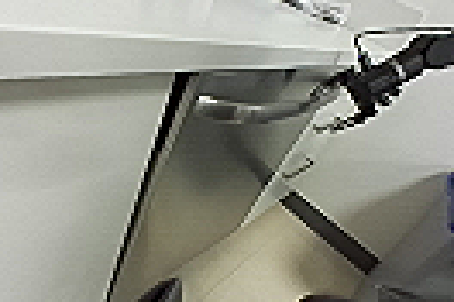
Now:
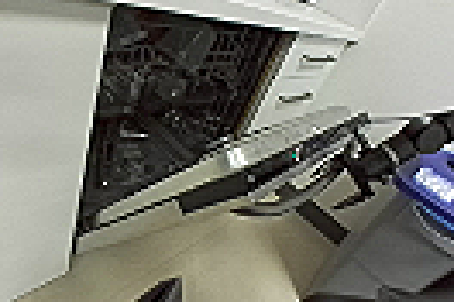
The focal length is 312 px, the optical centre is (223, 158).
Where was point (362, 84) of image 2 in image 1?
hidden
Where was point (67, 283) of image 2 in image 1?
out of view
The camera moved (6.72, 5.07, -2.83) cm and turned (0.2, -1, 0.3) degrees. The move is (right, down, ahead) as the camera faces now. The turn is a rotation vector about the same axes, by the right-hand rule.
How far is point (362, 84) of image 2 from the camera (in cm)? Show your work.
Match in image 1: hidden, so can't triangulate
Depth by eye: about 131.0 cm
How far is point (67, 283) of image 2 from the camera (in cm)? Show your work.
Match in image 1: out of view, so can't triangulate
Depth by eye: about 95.0 cm
